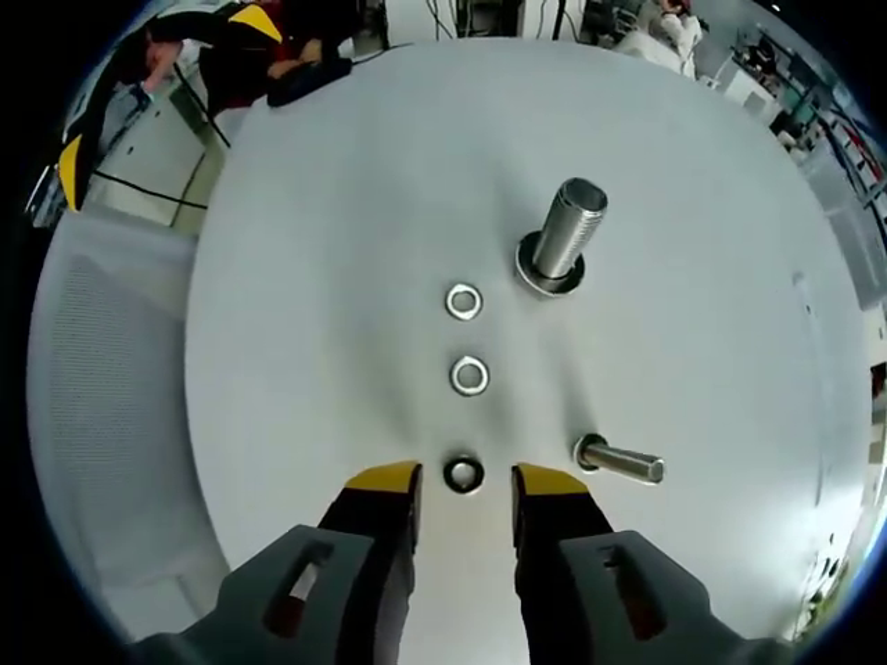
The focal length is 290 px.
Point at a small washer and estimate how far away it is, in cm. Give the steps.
Pixel: (463, 290)
Endpoints: (445, 302), (481, 302)
Size in the image = 481 - 445 = 36 px
Real size: about 1.8 cm
Distance from the camera = focal length * real size / size in the image = 290 * 1.8 / 36 = 14.5 cm
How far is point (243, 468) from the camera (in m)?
0.13
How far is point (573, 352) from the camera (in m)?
0.14
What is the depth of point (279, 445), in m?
0.14
